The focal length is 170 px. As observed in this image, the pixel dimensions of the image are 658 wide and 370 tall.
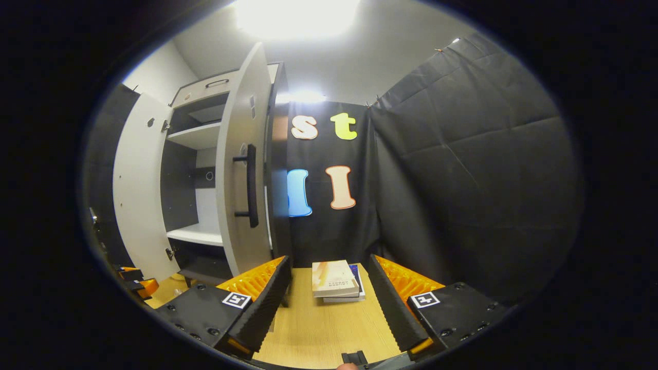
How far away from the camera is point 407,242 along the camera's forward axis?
81.2 centimetres

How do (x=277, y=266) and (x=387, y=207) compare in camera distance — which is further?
(x=387, y=207)

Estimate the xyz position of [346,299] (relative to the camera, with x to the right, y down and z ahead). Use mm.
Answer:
(72, 516, 523)

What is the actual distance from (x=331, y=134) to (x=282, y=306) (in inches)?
46.92

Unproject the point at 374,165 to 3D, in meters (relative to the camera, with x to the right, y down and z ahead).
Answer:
(0.328, -0.189, 1.140)

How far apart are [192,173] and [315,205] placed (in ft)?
2.54

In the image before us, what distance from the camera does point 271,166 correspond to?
1.487ft

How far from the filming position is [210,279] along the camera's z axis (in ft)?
1.40

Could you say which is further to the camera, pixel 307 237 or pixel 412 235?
pixel 307 237

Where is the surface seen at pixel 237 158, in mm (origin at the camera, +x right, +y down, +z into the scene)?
(-148, -56, 231)

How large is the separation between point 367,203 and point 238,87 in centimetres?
105.0

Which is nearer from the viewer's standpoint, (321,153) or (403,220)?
(403,220)

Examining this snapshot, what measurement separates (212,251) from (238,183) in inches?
28.91

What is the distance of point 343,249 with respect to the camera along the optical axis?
1.00 meters

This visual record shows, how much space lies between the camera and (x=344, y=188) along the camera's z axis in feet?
3.50

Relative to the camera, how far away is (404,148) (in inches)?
33.80

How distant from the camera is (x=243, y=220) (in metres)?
0.27

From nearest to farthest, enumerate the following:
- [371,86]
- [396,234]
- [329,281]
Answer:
[329,281]
[396,234]
[371,86]

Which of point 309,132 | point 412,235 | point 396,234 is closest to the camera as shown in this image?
point 412,235

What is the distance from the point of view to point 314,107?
1.14 m

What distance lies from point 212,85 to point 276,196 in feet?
2.14

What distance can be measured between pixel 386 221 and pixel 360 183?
13.53 inches

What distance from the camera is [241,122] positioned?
0.838 feet
